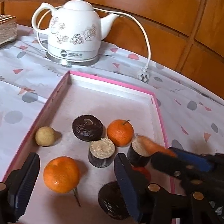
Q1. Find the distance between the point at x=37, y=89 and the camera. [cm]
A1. 28.3 centimeters.

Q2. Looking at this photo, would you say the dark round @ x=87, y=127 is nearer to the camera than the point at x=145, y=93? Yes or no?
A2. Yes.

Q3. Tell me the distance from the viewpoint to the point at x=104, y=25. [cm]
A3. 38.9 centimeters.

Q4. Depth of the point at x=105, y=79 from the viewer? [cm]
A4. 32.4 centimeters.

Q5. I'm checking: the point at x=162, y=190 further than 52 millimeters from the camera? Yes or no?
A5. Yes.

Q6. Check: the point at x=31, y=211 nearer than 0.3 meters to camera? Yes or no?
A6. Yes.

